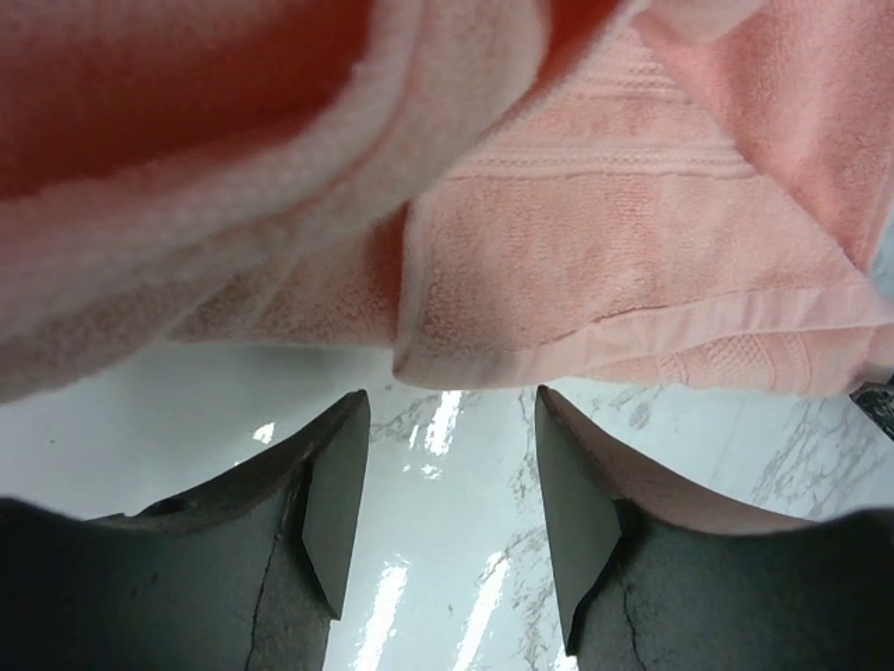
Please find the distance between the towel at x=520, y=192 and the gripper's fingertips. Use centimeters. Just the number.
6.1

